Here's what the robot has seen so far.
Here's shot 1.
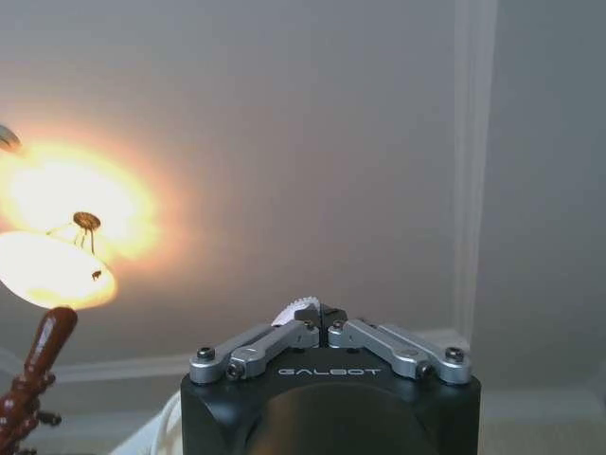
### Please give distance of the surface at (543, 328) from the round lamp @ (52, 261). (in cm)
It comes to 287 cm.

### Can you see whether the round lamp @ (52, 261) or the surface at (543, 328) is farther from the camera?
It's the surface at (543, 328).

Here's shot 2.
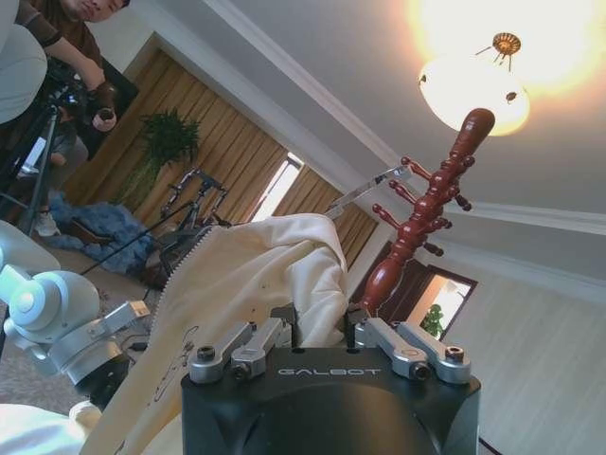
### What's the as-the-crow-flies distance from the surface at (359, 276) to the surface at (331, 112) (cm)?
I'd say 262 cm.

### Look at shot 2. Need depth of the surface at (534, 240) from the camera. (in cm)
352 cm, roughly.

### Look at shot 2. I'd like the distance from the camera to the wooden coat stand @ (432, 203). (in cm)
It's 110 cm away.

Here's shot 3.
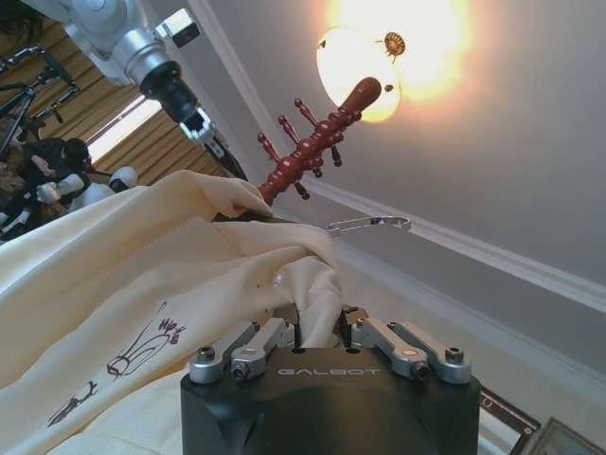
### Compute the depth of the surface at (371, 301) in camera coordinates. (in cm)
The surface at (371, 301) sits about 428 cm away.

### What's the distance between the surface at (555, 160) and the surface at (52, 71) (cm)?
I'd say 299 cm.

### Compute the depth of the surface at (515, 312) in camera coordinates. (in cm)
About 314 cm.

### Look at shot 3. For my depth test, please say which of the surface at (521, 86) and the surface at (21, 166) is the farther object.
The surface at (21, 166) is farther.

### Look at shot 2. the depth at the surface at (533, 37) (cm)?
Depth: 180 cm.

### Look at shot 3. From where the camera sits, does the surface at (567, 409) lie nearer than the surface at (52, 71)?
No.

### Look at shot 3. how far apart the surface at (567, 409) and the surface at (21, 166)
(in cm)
490 cm

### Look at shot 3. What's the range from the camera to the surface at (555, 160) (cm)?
Estimated at 198 cm.

